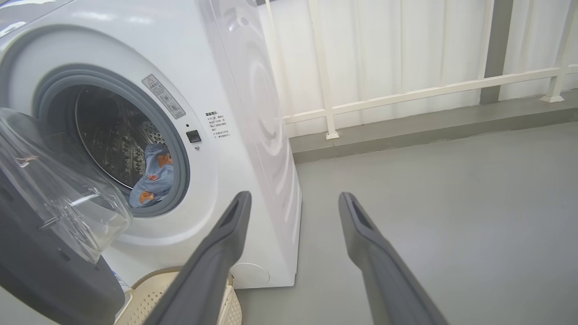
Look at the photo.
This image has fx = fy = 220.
The white railing near [420, 94] has a depth from the camera of 116.5 centimeters.
The camera sees the clothes near [156, 180] at a depth of 51.8 centimeters.
Pixel [519, 247] lies at roughly 55.3 centimeters from the camera.
In camera coordinates, pixel [261, 93] has a depth of 55.0 centimeters.
Of pixel [442, 168] and pixel [111, 262], the camera is farther from pixel [442, 168].
